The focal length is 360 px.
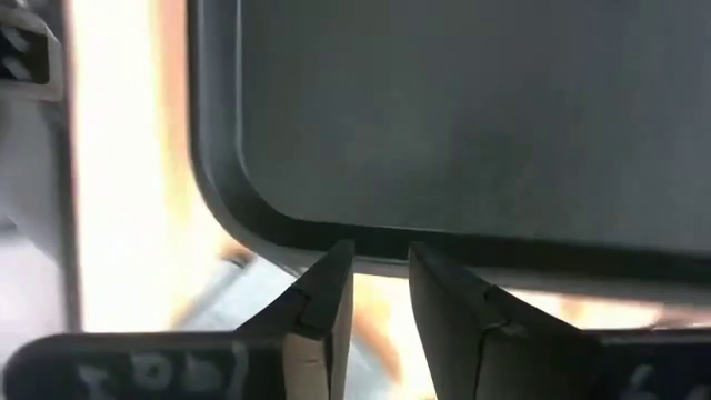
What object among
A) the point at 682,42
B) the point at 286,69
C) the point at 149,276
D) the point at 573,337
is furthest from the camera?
the point at 149,276

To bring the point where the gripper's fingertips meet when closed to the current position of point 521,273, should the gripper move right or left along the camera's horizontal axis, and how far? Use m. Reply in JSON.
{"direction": "right", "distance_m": 0.075}

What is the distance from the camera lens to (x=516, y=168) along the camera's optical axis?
19.6cm

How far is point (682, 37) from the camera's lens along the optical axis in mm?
168

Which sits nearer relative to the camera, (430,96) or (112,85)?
(430,96)

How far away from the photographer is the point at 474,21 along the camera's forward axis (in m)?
0.192

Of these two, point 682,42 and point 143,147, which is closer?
point 682,42

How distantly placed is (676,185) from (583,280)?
2.57 inches

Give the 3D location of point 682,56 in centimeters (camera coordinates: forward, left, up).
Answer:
(16.9, -15.5, 6.8)

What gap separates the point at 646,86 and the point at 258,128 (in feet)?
0.707

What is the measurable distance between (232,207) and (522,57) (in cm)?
18.9

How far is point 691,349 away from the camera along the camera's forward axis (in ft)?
0.117

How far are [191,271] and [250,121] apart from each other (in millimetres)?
120

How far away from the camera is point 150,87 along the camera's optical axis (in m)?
0.256

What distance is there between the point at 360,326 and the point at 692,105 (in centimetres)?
21.0

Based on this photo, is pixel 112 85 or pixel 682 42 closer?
pixel 682 42

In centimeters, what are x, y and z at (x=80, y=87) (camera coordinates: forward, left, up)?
(27.3, 20.9, 8.7)

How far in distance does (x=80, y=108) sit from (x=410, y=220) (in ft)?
0.869

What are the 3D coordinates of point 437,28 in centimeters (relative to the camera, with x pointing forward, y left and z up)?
(19.8, -4.5, 9.5)

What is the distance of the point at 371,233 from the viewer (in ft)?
0.719

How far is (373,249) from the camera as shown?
209mm

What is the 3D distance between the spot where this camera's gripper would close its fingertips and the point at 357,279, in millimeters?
118

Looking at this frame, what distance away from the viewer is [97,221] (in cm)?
28.7

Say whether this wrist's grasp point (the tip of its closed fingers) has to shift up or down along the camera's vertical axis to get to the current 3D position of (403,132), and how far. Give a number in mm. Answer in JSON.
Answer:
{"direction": "up", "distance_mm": 58}

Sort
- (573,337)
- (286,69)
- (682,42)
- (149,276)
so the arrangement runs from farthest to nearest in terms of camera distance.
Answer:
(149,276) → (286,69) → (682,42) → (573,337)

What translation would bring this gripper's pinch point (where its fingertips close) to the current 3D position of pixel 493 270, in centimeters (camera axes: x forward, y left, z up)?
(7.9, -6.2, -1.8)

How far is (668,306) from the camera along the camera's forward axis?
0.169 metres
